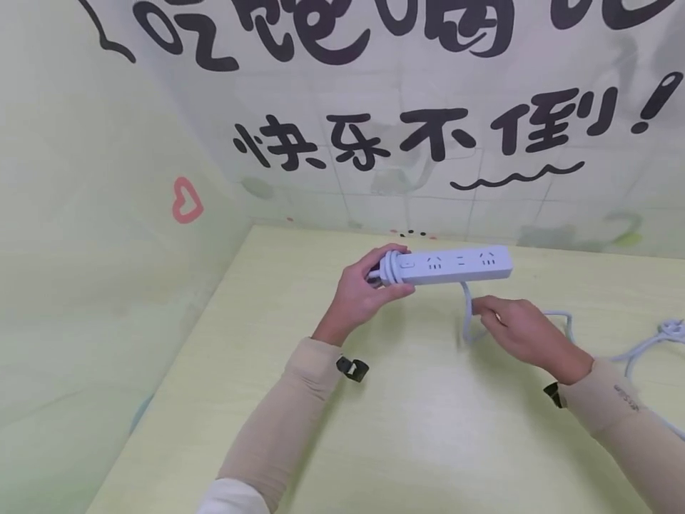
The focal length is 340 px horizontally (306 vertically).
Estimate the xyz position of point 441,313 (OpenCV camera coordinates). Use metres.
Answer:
(0.180, 0.114, 0.602)

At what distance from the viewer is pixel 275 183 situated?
2.203ft

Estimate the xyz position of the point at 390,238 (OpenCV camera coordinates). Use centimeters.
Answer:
(10.6, -4.5, 73.5)

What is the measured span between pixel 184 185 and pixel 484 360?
1.899 ft

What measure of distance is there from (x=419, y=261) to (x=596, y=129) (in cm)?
31.8

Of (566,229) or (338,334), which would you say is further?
(566,229)

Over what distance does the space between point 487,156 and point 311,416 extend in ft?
1.533

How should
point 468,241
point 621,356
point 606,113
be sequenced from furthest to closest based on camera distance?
point 468,241 > point 621,356 > point 606,113

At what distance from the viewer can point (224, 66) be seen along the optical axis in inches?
18.46

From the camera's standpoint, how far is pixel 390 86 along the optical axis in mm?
443

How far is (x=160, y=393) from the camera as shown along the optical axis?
619 mm

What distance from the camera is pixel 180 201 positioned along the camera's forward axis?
1.931 ft

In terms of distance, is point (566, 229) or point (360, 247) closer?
point (566, 229)

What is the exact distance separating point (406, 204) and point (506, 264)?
26.8 centimetres

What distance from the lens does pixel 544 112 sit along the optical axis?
41.1cm

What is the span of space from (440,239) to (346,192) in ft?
0.753

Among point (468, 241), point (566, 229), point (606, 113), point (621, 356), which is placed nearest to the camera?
point (606, 113)

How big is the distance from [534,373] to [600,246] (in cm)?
30.7

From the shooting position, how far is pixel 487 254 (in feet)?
1.437

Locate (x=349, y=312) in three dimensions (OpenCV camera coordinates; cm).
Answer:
(1.0, 7.9, 44.1)

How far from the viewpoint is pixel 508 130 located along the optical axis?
44.6 cm

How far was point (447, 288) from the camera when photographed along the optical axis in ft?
2.055
